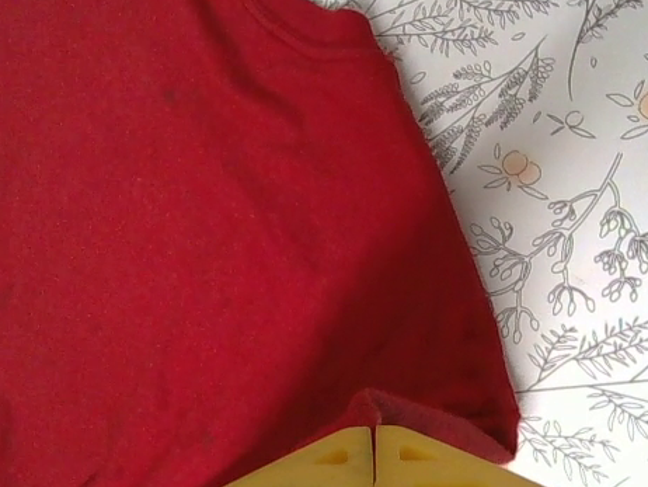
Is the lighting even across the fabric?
No, a darker shadow falls across the lower right part of the fabric.
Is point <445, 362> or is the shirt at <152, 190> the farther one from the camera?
the shirt at <152, 190>
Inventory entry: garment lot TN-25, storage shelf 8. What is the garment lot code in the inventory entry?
The garment lot code is TN-25.
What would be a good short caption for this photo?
A gripper pinches a piece of red clothing laid out on a botanical-print surface.
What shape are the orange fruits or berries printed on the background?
They are roughly round.
